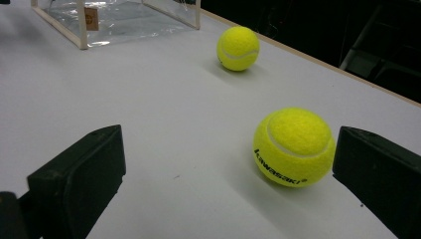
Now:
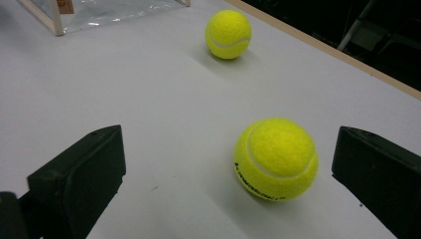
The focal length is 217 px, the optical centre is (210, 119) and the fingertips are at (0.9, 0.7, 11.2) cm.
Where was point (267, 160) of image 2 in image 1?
[288, 140]
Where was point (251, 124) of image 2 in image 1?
[268, 115]
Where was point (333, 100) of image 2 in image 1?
[338, 106]
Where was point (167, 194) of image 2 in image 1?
[188, 182]
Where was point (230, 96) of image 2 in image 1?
[242, 101]
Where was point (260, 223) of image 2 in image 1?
[282, 209]
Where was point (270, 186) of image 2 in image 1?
[292, 166]
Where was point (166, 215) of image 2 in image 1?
[189, 201]
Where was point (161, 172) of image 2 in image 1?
[181, 163]
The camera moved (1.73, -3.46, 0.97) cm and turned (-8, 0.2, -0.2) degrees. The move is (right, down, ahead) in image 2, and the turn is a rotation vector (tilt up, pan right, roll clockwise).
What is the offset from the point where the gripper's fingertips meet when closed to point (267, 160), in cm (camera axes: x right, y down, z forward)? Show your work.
In image 1: (288, 140)
Lens distortion: small
Without the rotation = (288, 140) rotated by (8, -0.2, 0.2) degrees = (287, 110)
Shift in y = 110 - 160 = -50 px
Pixels from centre = 110 - 119 = -9 px
Depth = (focal length * move down - pixels from centre * move ahead) / shift = (217 * (-3.46) - (-9) * 0.97) / (-50) = (-750.82 - (-8.73)) / (-50) = -742.09 / (-50) = 14.8 cm
Right of the camera = (x - centre x) * depth / focal length = (267 - 210) * 14.8 / 217 = 3.9 cm
Down from the camera = (y - centre y) * depth / focal length = (160 - 119) * 14.8 / 217 = 2.8 cm
Offset = (right, down, depth) - fingertips = (3.9, 2.8, 14.8) - (0.9, 0.7, 11.2) = (3.0, 2.1, 3.6) cm
If I closed now, would that point be between the fingertips? no
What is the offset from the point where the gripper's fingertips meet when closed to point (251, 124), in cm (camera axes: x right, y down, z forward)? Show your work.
In image 1: (268, 115)
Lens distortion: small
Without the rotation = (268, 115) rotated by (8, -0.2, 0.2) degrees = (268, 85)
Shift in y = 85 - 124 = -39 px
Pixels from centre = 85 - 119 = -34 px
Depth = (focal length * move down - pixels from centre * move ahead) / shift = (217 * (-3.46) - (-34) * 0.97) / (-39) = (-750.82 - (-32.98)) / (-39) = -717.84 / (-39) = 18.4 cm
Right of the camera = (x - centre x) * depth / focal length = (251 - 210) * 18.4 / 217 = 3.5 cm
Down from the camera = (y - centre y) * depth / focal length = (124 - 119) * 18.4 / 217 = 0.4 cm
Offset = (right, down, depth) - fingertips = (3.5, 0.4, 18.4) - (0.9, 0.7, 11.2) = (2.6, -0.3, 7.2) cm
If I closed now, would that point be between the fingertips? no
